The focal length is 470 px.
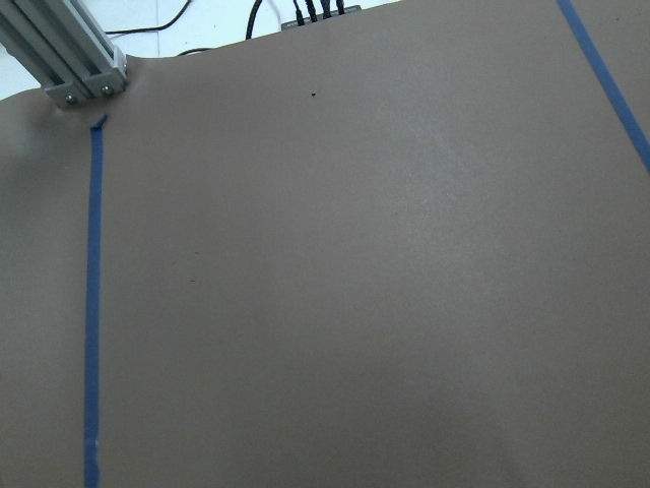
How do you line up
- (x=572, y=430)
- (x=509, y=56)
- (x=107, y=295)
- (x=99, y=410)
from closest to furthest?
(x=572, y=430)
(x=99, y=410)
(x=107, y=295)
(x=509, y=56)

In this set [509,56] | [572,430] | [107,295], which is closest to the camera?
[572,430]

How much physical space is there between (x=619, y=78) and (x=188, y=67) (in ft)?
1.137

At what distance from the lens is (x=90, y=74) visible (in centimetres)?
38.6

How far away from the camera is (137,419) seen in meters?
0.297

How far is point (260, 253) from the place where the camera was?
331mm

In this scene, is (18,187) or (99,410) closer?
(99,410)

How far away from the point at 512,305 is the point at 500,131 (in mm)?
131

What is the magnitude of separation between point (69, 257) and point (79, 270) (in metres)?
0.015

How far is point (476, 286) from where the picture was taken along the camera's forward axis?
0.985ft

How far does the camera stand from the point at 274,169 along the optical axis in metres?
0.358

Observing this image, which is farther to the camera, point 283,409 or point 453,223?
point 453,223

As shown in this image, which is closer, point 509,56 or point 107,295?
point 107,295

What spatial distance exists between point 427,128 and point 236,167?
0.488 ft

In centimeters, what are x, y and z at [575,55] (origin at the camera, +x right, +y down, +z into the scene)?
(19.2, -14.4, 36.1)

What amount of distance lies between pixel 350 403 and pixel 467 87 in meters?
0.249

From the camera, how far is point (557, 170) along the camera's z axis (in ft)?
1.066

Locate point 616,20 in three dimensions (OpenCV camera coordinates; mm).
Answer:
(229, -175, 368)

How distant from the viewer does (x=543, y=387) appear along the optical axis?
0.271 meters

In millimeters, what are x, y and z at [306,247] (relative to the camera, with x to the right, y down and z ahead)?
(-14, 4, 328)

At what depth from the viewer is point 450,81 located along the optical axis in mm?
368

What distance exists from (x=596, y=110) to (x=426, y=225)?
153 millimetres

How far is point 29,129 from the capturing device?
41.0 cm
